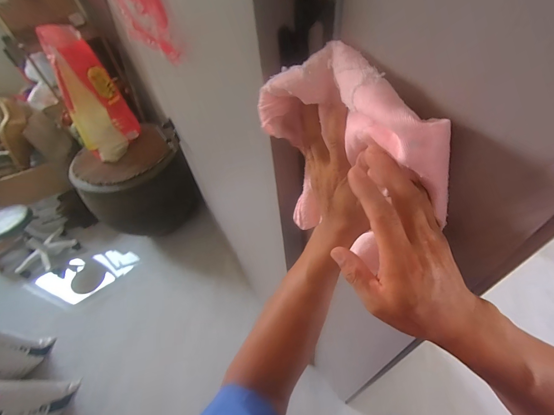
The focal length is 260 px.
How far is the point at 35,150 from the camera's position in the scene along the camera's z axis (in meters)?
1.89

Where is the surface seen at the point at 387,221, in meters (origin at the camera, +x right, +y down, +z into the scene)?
(0.089, 0.011, 0.209)

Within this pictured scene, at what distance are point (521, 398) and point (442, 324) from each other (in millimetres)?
98

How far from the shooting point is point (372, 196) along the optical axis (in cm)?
21.7

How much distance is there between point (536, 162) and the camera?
177mm

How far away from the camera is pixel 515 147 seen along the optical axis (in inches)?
7.19

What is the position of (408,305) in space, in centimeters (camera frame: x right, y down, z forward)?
(10.8, 8.1, 21.5)

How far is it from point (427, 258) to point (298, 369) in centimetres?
22.5

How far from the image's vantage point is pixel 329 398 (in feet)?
4.18

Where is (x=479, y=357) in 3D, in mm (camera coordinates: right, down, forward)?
(172, 127, 222)

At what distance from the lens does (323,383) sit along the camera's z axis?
4.281ft

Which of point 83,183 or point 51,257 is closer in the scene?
point 83,183

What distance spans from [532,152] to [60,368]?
7.006 ft

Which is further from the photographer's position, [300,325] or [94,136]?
[94,136]

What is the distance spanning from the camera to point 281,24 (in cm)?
27.5

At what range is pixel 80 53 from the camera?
123.0cm

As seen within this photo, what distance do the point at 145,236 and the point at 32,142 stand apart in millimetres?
975

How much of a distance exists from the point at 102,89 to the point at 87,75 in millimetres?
79

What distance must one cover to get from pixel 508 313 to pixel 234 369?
8.324 ft

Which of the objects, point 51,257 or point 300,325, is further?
point 51,257

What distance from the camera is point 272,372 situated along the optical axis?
0.32 meters

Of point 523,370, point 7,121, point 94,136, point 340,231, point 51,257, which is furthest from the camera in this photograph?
point 51,257

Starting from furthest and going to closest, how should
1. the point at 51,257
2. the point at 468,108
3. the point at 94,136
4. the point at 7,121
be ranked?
the point at 51,257
the point at 7,121
the point at 94,136
the point at 468,108
